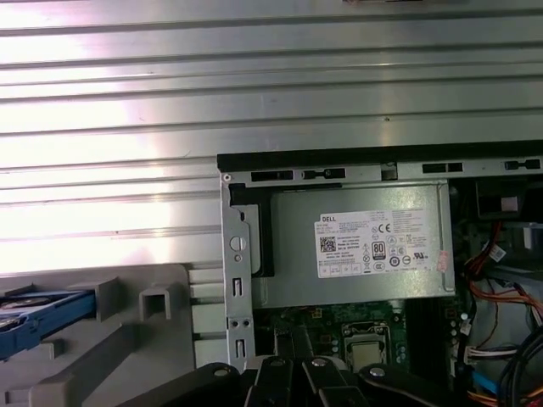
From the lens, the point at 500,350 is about 0.32 m away.
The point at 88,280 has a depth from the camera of 0.37 m.
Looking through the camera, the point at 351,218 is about 0.22 m away.
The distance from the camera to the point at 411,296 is 0.22 m.
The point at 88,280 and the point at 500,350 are 0.43 m apart.
